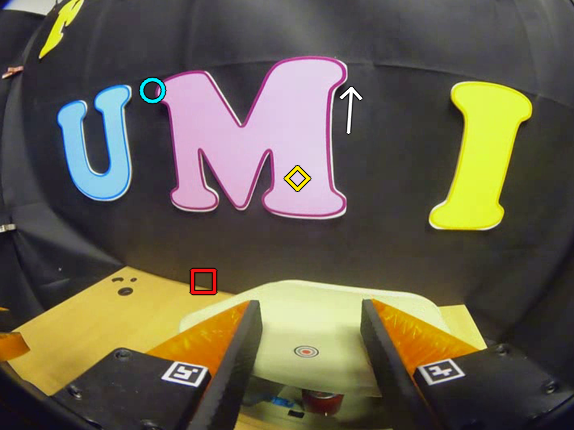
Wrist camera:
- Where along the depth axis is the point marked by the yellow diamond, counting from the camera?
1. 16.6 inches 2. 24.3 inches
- 1. 16.6 inches
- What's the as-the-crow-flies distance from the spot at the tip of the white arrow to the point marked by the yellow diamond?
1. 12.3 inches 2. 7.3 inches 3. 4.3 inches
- 2. 7.3 inches
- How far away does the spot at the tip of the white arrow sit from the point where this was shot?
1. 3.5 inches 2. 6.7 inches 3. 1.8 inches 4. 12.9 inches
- 4. 12.9 inches
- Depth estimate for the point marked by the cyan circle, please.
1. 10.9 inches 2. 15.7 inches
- 2. 15.7 inches
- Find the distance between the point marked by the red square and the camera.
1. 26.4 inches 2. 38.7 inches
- 1. 26.4 inches
